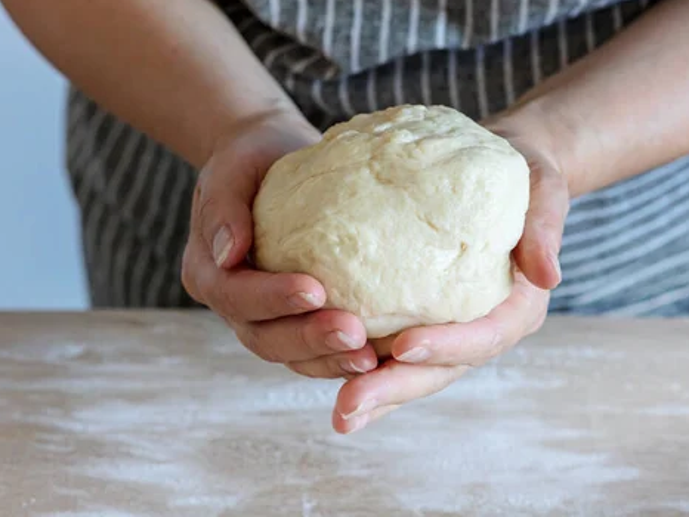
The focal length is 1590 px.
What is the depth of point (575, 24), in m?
1.044
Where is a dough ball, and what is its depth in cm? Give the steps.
Position in the image: (398, 216)
Edge pixels: (256, 219), (525, 213)
Span in pixels = sqrt((525 - 256)**2 + (219 - 213)**2) = 269 px
Real span ~ 14.0 cm
Depth = focal length * real span / span in pixels = 1590 * 14.0 / 269 = 82.8 cm
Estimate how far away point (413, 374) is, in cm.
80.1
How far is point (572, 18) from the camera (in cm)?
104.0
